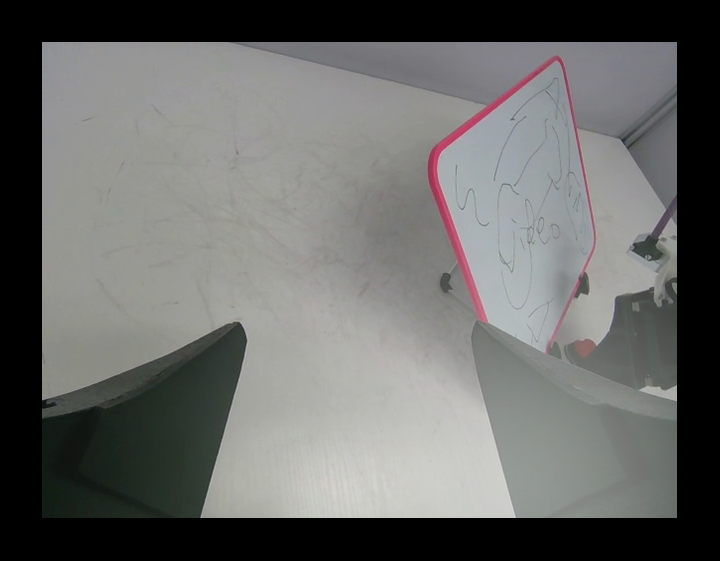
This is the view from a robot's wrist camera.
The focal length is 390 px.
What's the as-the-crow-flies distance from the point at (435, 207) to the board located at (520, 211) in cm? 16.2
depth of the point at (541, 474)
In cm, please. 9.4
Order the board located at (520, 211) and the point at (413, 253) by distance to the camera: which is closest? board located at (520, 211)
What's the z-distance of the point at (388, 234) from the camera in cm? 49.0
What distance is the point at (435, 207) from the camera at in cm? 54.6
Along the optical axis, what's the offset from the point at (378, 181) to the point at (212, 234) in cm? -12.5
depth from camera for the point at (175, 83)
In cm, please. 49.9
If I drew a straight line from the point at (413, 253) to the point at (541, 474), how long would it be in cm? 40.3
